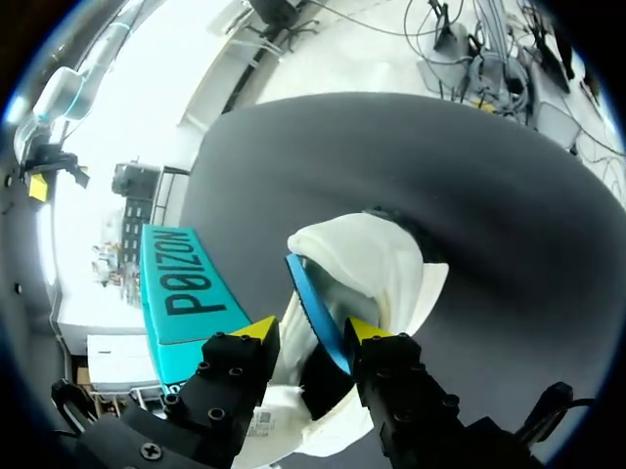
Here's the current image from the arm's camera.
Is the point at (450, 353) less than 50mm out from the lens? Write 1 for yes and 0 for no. 0
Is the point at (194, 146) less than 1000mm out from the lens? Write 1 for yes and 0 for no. 0
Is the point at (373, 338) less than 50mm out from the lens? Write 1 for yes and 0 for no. 0
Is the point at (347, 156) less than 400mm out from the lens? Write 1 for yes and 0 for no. 1
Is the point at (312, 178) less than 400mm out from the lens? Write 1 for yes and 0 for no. 1
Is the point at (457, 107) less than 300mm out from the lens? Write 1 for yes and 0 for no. 1
